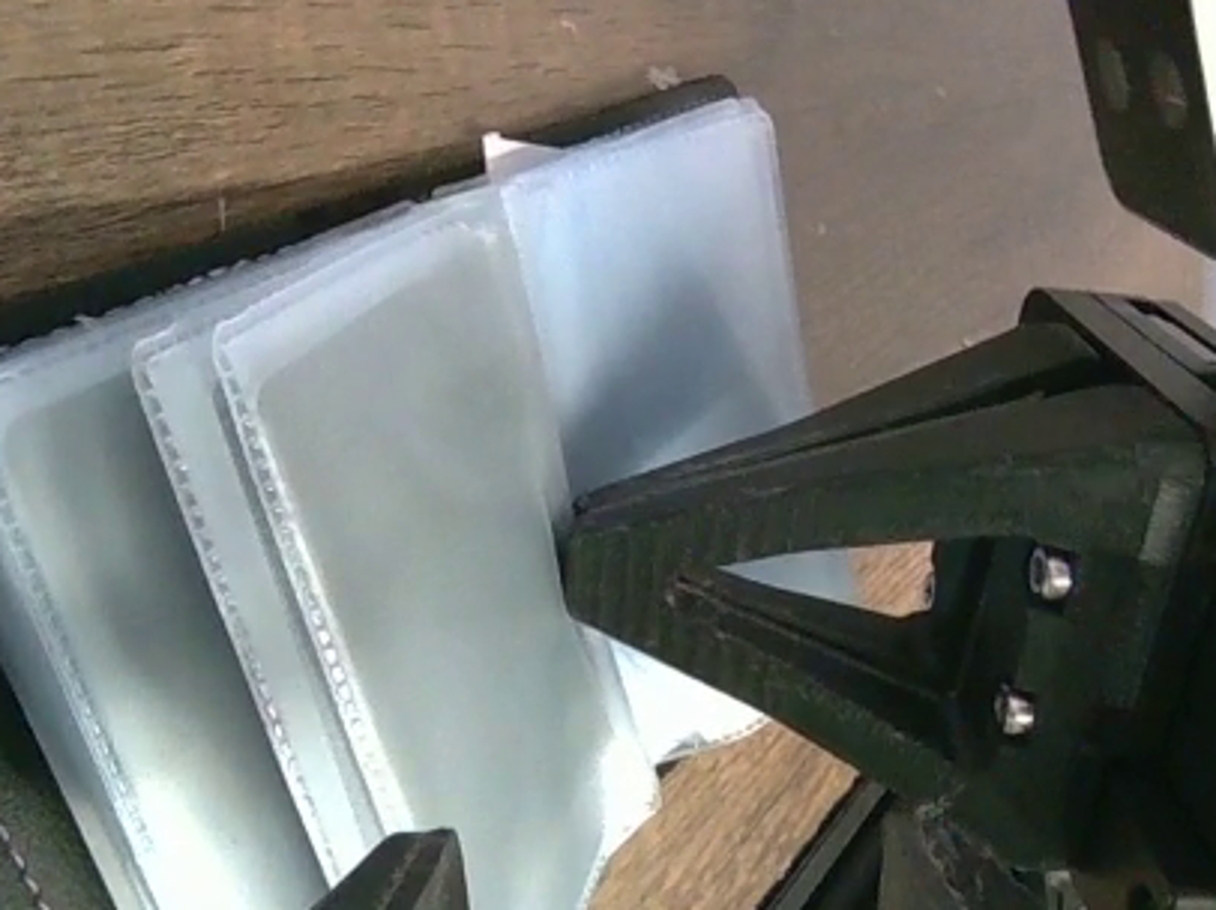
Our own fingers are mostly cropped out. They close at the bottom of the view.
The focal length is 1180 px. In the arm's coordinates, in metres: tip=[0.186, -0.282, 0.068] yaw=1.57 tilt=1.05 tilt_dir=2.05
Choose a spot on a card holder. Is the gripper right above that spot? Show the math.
Card holder: at (19, 887)
Spot straight below the gripper: (332, 814)
Offset right in the picture ≈ -0.023 m
Offset up in the picture ≈ -0.003 m
Picture right, in the arm's axes = (cos(yaw), sin(yaw)) = (cos(1.57), sin(1.57)) = (0.001, 1.000)
Picture up, in the arm's axes = (-sin(yaw), cos(yaw)) = (-1.000, 0.001)
Move = offset right * picture right + offset up * picture up = -0.023 * (0.001, 1.000) + (-0.003) * (-1.000, 0.001) = (0.003, -0.023) m
Goal = tip + move = (0.186, -0.282) + (0.003, -0.023) = (0.189, -0.305) m
Length of the move = sqrt(0.003^2 + (-0.023)^2) = 0.023 m
Lined up (within 0.02 m)? 0.023 >= 0.02, so no
